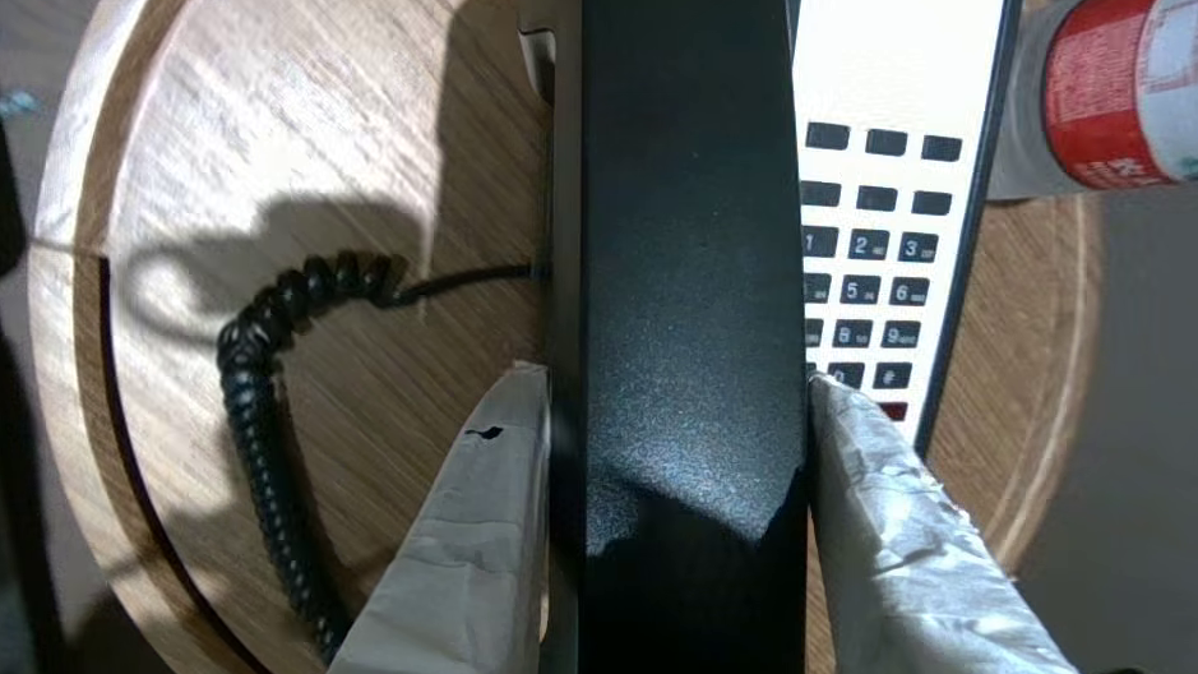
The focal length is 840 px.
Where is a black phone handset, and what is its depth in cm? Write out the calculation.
Pixel: (680, 286)
Endpoints: (577, 413), (808, 413)
Apparent size = 808 − 577 = 231 px
True size ≈ 2.8 cm
Depth = focal length × true size / apparent size = 840 × 2.8 / 231 = 10.2 cm
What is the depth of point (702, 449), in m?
0.10
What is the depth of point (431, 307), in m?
0.28
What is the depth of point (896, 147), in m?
0.25
